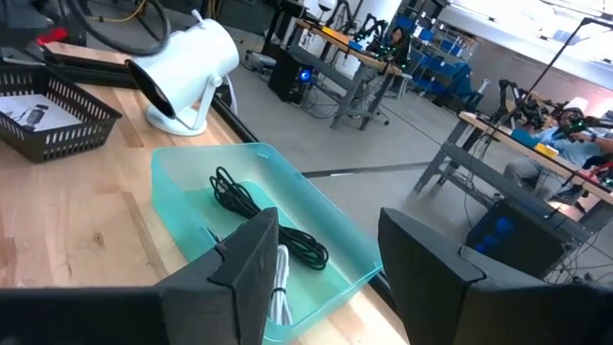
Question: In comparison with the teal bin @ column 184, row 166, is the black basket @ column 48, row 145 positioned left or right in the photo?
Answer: Left.

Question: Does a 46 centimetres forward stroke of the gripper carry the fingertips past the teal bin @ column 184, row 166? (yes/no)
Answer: Yes.

